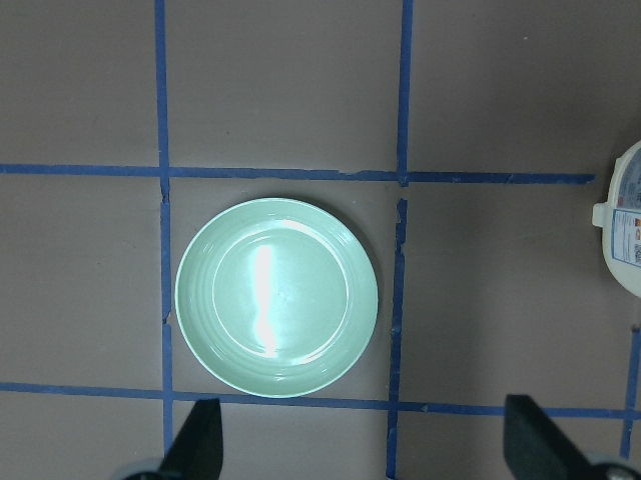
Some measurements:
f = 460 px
<question>How far back from the lens is pixel (x=417, y=385)? Use a full sentence.</question>
<answer>Seen from the camera, pixel (x=417, y=385) lies at a depth of 0.492 m.</answer>
<question>How far is pixel (x=428, y=21) from me, looking through this camera? Use a full sentence.</question>
<answer>The photo places pixel (x=428, y=21) at a depth of 0.444 m.</answer>
<question>Compute the depth of pixel (x=582, y=313) in camera coordinates. Use a full sentence.</question>
<answer>The distance between the lens and pixel (x=582, y=313) is 0.473 m.</answer>
<question>does pixel (x=300, y=166) exceed 0.3 m in distance from the camera
True or false?</question>
<answer>True</answer>
